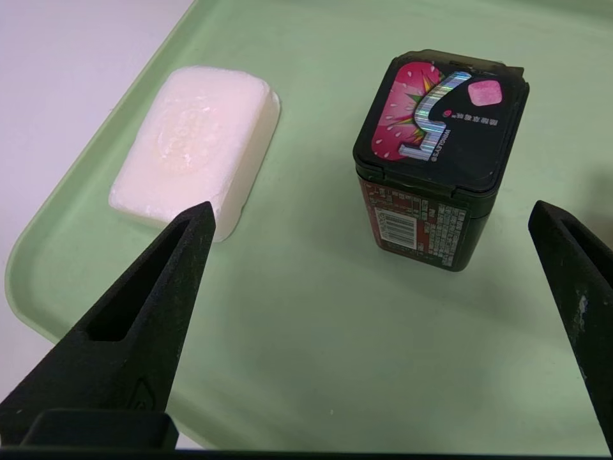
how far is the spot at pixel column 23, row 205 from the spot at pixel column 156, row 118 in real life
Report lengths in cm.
approx 10.6 centimeters
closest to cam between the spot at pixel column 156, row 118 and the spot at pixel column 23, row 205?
It looks like the spot at pixel column 156, row 118 is nearer.
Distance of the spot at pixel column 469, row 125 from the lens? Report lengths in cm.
The spot at pixel column 469, row 125 sits about 11.3 centimeters away.
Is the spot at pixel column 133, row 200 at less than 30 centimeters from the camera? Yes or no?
Yes
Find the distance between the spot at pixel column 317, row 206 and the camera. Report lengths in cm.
Approximately 20.5 centimeters.
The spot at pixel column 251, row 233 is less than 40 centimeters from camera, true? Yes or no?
Yes
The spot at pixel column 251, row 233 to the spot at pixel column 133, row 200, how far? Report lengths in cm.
It's about 5.6 centimeters.
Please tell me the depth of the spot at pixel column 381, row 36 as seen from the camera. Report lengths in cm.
I'd say 23.4 centimeters.
